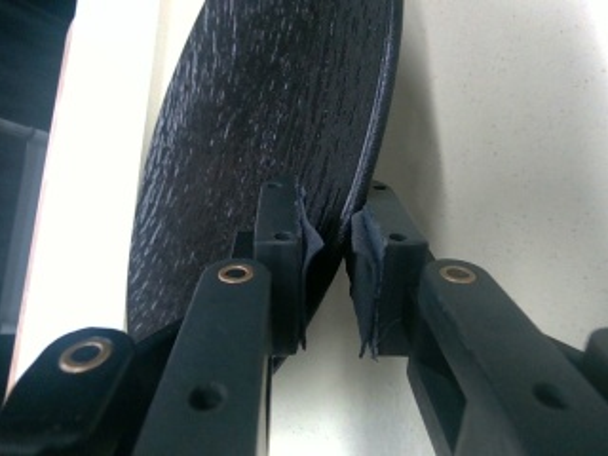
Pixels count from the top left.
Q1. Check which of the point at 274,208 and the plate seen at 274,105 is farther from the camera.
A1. The plate seen at 274,105

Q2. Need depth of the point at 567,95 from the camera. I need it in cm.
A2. 11.9cm

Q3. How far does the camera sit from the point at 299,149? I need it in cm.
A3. 16.1cm

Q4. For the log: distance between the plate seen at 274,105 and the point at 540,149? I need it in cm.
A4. 10.8cm

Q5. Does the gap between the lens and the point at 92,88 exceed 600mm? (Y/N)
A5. N

